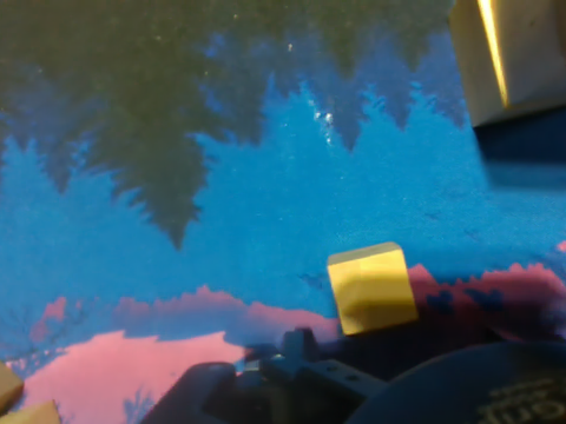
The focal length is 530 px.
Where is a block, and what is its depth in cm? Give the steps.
Pixel: (369, 277)
Opposite edges: (335, 297), (408, 279)
Size in the image = sqrt((408 - 335)^2 + (297 - 279)^2) = 75 px
True size ≈ 2.9 cm
Distance = focal length * true size / size in the image = 530 * 2.9 / 75 = 20.5 cm
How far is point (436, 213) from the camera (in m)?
0.235
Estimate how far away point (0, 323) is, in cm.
24.5
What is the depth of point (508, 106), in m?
0.188
